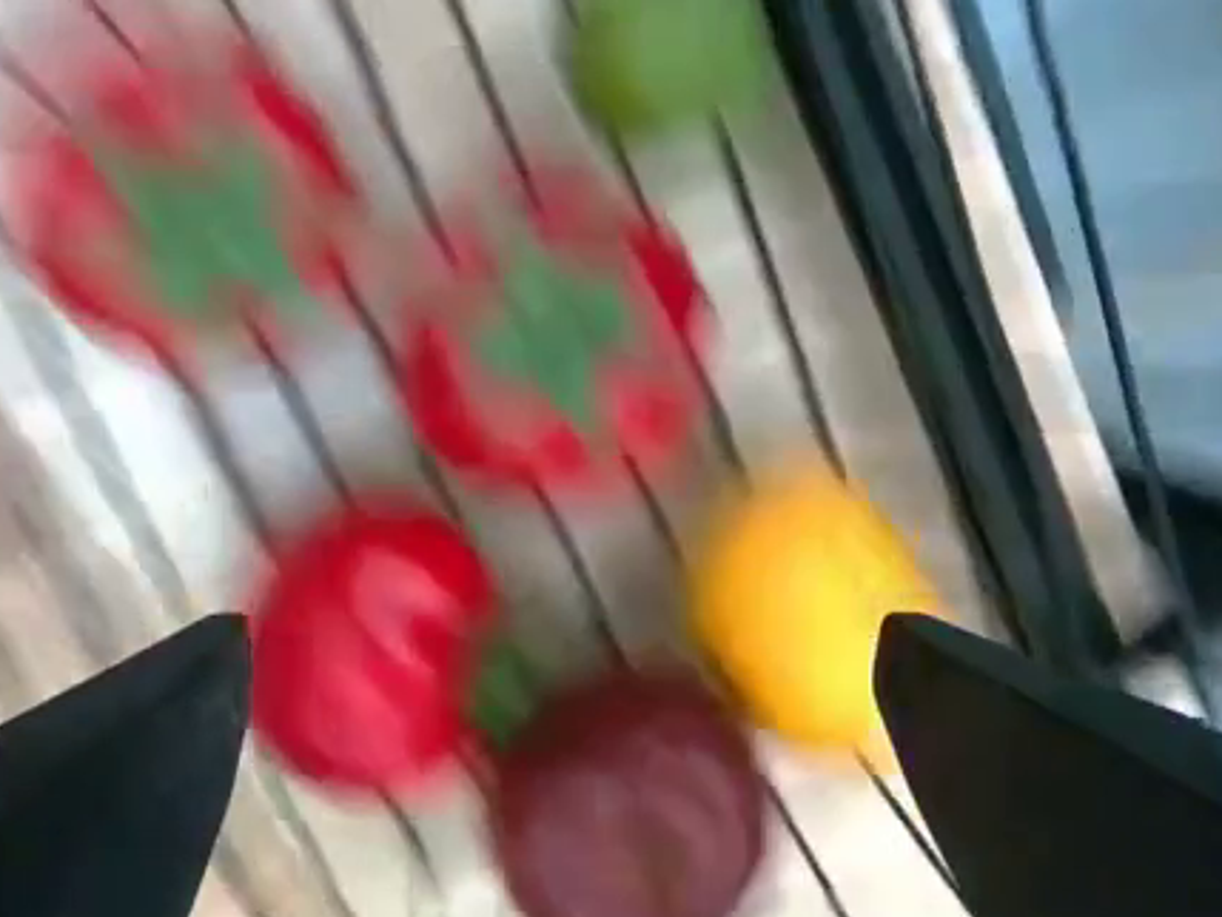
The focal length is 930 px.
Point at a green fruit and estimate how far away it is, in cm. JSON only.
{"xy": [662, 55], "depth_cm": 19.1}
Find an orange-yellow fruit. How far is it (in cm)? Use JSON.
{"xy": [804, 605], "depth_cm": 20.7}
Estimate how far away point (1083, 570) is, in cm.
24.7
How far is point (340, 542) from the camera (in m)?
0.206
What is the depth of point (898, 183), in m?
0.221
